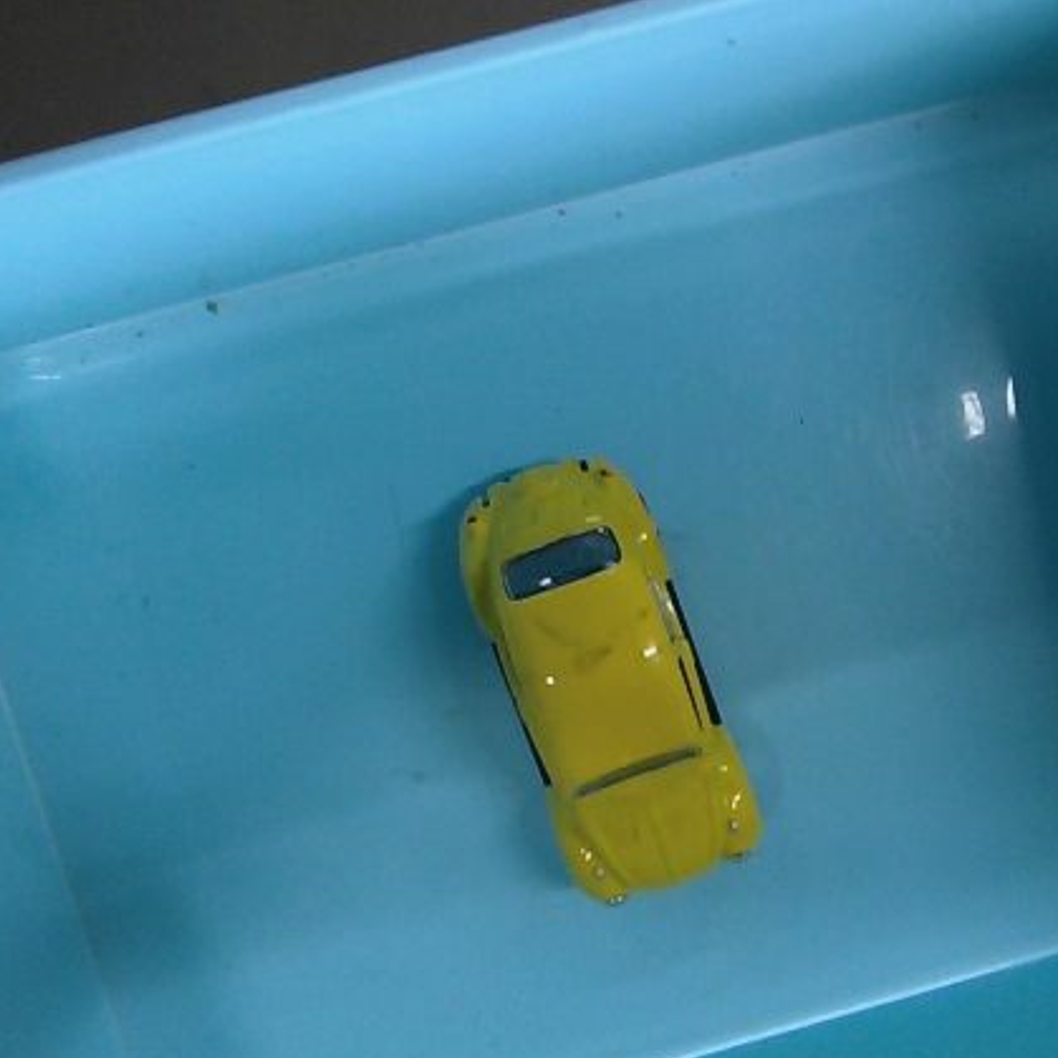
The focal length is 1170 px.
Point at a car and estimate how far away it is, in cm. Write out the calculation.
Pixel: (566, 569)
Edge pixels: (528, 471), (678, 882)
Apparent size = sqrt((678 - 528)^2 + (882 - 471)^2) = 438 px
Physical size: about 10.4 cm
Depth = focal length * physical size / apparent size = 1170 * 10.4 / 438 = 27.8 cm
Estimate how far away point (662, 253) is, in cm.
29.7
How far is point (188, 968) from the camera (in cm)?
30.7
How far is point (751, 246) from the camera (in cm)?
29.8
